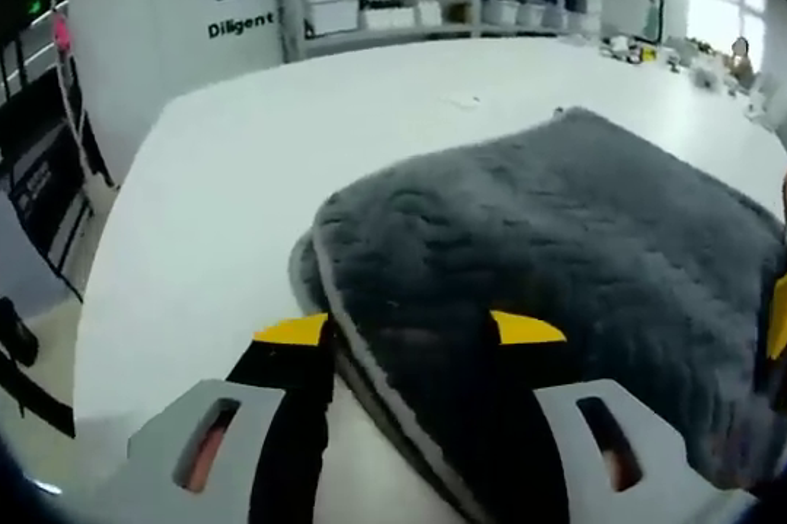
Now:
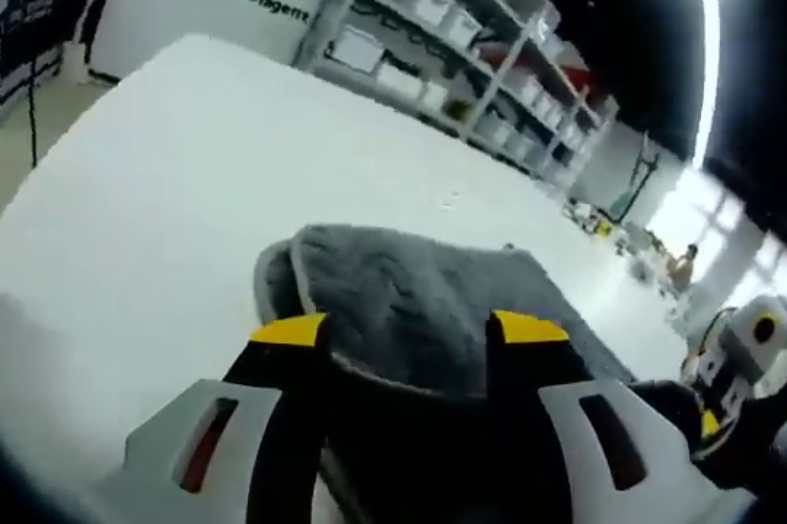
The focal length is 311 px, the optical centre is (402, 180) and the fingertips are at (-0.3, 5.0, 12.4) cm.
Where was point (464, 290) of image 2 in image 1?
[517, 181]
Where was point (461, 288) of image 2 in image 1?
[513, 181]
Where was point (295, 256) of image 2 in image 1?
[317, 243]
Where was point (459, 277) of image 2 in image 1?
[508, 170]
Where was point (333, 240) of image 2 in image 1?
[344, 206]
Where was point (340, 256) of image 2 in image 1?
[355, 219]
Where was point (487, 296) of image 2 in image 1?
[544, 174]
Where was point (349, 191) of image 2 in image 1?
[367, 142]
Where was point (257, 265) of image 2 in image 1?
[290, 268]
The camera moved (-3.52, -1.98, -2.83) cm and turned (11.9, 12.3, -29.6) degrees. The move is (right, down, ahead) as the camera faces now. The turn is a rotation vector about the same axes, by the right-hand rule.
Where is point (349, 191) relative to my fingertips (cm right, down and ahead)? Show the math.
Same point in image 1: (367, 142)
Lens distortion: small
Corrected for the turn = (367, 142) rotated by (-11.9, -12.3, 29.6) degrees = (308, 174)
Parallax in x = 308 - 349 = -41 px
Pixels from centre = 308 - 402 = -94 px
Depth = (focal length × move right - pixels from centre × move ahead) / parallax = (311 × (-3.52) - (-94) × (-2.83)) / (-41) = (-1094.72 - 266.02) / (-41) = -1360.74 / (-41) = 33.2 cm
Right of the camera = (x - centre x) × depth / focal length = (349 - 402) × 33.2 / 311 = -5.7 cm
Down from the camera = (y - centre y) × depth / focal length = (191 - 180) × 33.2 / 311 = 1.2 cm
From the fingertips = (right, down, depth) - fingertips = (-5.7, 1.2, 33.2) - (-0.3, 5.0, 12.4) = (-5.4, -3.8, 20.8) cm
Is that point where the fingertips would close? no
